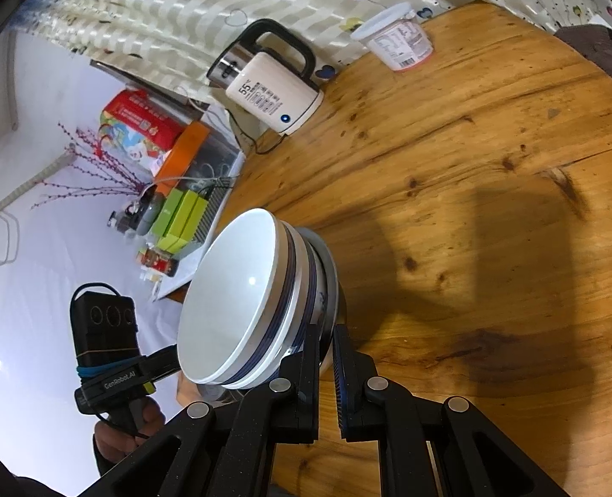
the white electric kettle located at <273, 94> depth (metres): 0.464
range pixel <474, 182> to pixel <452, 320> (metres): 0.108
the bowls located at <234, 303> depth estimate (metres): 0.180
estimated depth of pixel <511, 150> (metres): 0.149
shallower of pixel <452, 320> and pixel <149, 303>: pixel <452, 320>
